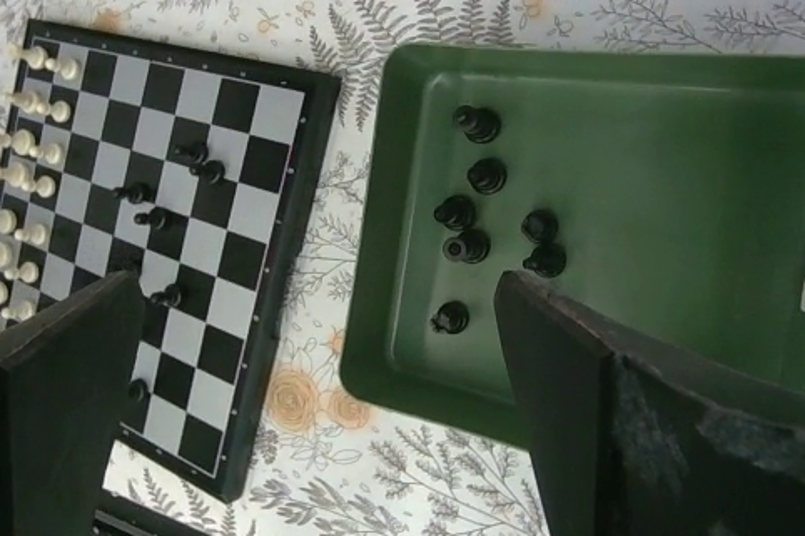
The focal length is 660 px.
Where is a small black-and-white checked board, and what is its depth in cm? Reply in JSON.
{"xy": [142, 99], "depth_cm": 46.0}
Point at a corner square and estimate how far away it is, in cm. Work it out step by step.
Position in the image: (236, 104)
Edges: (230, 127), (241, 83)
Size in pixels = sqrt((241 - 230)^2 + (127 - 83)^2) = 45 px
True size ≈ 2.9 cm
Distance = focal length * true size / size in pixels = 660 * 2.9 / 45 = 42.5 cm
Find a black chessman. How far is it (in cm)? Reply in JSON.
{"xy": [488, 174], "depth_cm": 34.9}
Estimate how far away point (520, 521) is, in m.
0.349
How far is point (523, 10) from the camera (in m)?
0.354
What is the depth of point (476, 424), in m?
0.318
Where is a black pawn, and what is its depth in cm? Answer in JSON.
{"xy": [480, 124], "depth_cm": 34.1}
